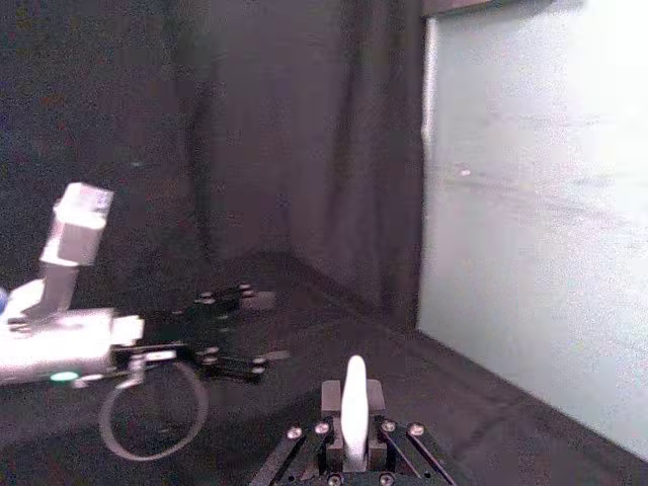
Operator: Looking at this photo, is the spot at column 503, row 54 or the spoon handle at column 353, row 410 farther from where the picture was taken?
Robot: spot at column 503, row 54
Operator: Looking at this photo, is the spot at column 610, row 75 or the spot at column 412, row 84 farther from where the picture was taken?
Robot: spot at column 412, row 84
Operator: Looking at this photo, is the spot at column 179, row 50 or the spot at column 387, row 379 farther from where the picture was taken?
Robot: spot at column 179, row 50
Operator: What's the depth to the spot at column 618, row 429? In cm, please.
Robot: 67.3
Operator: please estimate depth for the spot at column 127, row 131
In cm, please.
Robot: 69.4
